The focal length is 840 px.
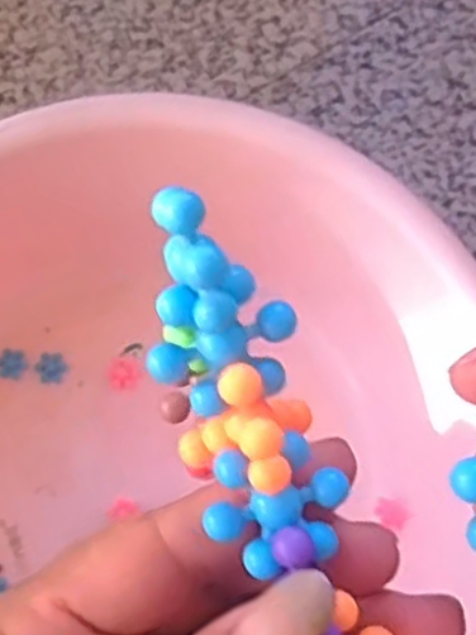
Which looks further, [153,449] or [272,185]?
[153,449]

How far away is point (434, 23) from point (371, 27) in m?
0.058

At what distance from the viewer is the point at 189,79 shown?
766mm

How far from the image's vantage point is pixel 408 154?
768 mm

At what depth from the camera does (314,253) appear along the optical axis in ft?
2.122

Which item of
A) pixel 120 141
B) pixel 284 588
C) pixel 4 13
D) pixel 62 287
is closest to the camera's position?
pixel 284 588

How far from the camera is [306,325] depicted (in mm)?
676

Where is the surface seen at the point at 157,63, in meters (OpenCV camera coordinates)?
(-0.074, -0.226, 0.768)

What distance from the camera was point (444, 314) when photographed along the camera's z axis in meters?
0.593

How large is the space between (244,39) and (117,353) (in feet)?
1.016

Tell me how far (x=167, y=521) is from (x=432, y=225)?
0.444 m

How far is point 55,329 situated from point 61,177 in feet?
0.458

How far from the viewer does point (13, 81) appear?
2.461 ft

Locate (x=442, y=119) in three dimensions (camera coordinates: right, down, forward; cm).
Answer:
(17.5, -17.1, 78.0)

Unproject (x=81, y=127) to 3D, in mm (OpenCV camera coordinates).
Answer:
(-108, -130, 577)

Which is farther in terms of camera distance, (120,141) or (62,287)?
(62,287)

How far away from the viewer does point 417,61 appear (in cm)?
79.5

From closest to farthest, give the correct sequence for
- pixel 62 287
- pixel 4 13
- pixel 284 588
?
pixel 284 588 → pixel 62 287 → pixel 4 13

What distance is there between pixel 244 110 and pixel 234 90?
193 mm

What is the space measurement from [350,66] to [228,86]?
11.2 centimetres

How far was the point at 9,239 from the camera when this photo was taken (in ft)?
2.002

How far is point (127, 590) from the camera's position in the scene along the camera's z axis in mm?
157
